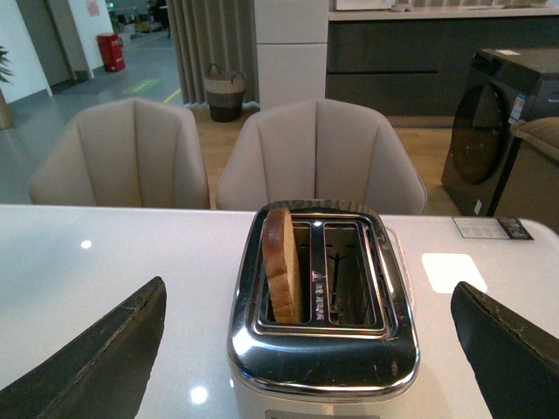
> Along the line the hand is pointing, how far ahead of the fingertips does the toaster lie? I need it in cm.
9.3 centimeters.
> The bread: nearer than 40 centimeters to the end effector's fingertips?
Yes.
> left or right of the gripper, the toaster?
Right.
